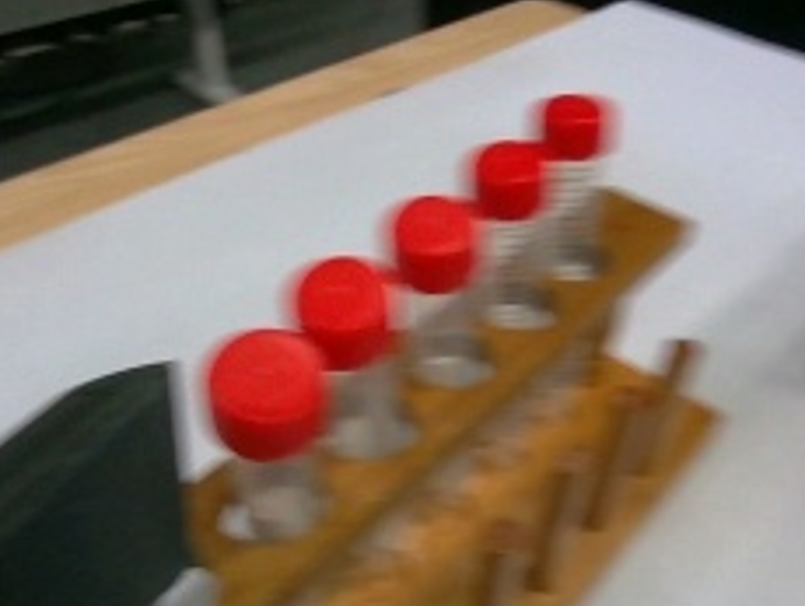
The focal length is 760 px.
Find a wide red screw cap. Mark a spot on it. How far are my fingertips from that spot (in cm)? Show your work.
Where the fingertips would meet: at (519, 423), depth ≈ 11.4 cm
Wide red screw cap: at (575, 117), depth ≈ 19.8 cm
Forward = object depth - fingertip depth = 19.8 - 11.4 = 8.4 cm
Right of the fingertips ≈ 2.2 cm
Down from the fingertips ≈ -7.4 cm
Total distance = √(forward² + right² + down²) = √(8.4² + 2.2² + (-7.4)²) = 11.4 cm
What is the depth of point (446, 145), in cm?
45.8
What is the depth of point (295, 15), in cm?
224.9
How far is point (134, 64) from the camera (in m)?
1.957
